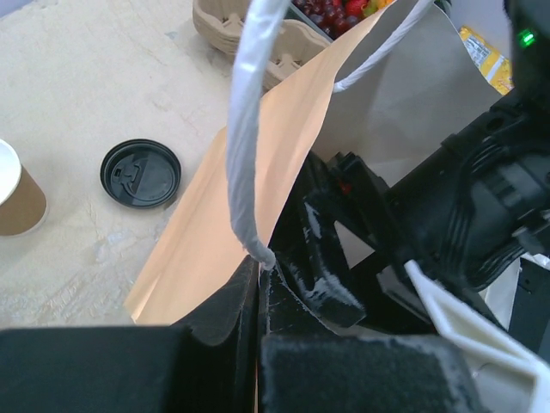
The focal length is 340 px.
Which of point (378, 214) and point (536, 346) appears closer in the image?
point (378, 214)

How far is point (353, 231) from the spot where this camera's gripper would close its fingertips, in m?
0.044

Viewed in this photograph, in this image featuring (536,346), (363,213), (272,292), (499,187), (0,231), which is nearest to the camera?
(272,292)

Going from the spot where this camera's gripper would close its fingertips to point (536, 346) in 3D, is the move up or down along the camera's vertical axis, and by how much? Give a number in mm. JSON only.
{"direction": "down", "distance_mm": 150}

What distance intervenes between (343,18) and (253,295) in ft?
1.685

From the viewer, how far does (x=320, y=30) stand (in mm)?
487

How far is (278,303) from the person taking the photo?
9.2 centimetres

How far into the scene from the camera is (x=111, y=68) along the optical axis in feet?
1.561

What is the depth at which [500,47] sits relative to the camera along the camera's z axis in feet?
2.017

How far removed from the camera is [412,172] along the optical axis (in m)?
0.152

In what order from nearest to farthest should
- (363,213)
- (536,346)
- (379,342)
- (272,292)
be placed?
(379,342) < (272,292) < (363,213) < (536,346)

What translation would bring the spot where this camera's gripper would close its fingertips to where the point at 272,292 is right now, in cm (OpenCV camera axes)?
(0.6, 0.1, -4.7)

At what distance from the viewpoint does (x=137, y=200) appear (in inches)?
15.94

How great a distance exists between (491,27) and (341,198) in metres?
0.653

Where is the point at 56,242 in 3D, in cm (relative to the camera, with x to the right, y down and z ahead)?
(-25.5, 3.7, 37.7)

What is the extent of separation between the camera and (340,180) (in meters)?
0.175

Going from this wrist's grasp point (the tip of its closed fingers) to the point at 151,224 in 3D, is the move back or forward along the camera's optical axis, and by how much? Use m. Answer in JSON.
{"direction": "forward", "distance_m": 0.256}

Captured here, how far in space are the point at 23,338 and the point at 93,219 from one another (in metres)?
0.410

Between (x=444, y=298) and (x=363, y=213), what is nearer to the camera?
(x=444, y=298)

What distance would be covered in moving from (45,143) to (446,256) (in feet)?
1.551

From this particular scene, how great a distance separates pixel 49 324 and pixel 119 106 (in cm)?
28.4

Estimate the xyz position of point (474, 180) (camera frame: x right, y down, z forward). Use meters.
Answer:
(0.075, -0.011, 0.128)

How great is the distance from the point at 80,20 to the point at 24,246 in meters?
0.350

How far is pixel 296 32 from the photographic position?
47.0 centimetres

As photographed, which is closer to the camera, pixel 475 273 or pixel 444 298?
pixel 444 298

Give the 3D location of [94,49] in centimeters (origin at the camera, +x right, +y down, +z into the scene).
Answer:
(-27.0, -23.3, 48.3)

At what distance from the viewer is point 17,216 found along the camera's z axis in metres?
0.334
